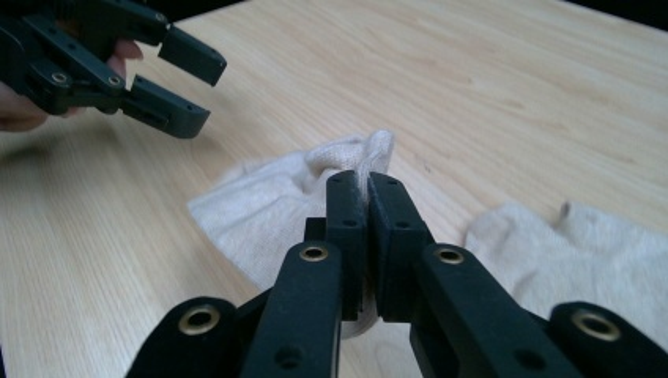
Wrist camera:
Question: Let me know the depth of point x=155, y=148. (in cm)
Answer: 25.4

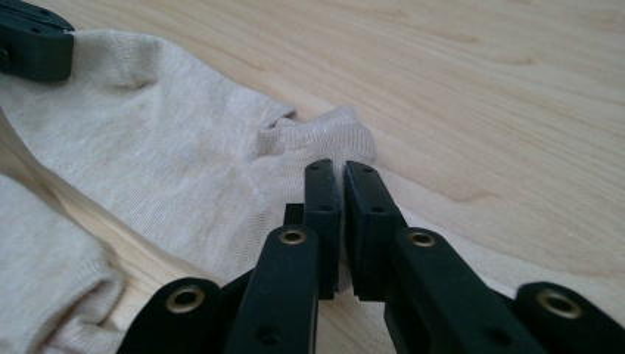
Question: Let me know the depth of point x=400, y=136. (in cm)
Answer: 15.4

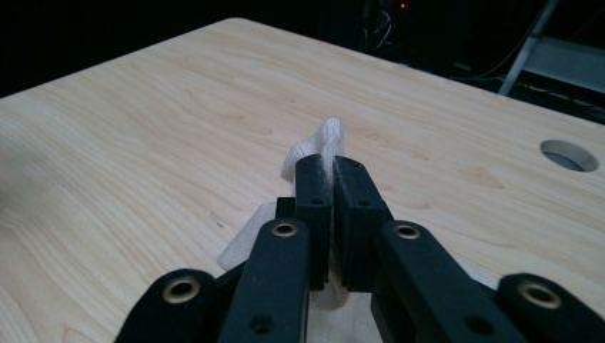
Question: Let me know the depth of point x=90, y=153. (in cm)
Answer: 29.5

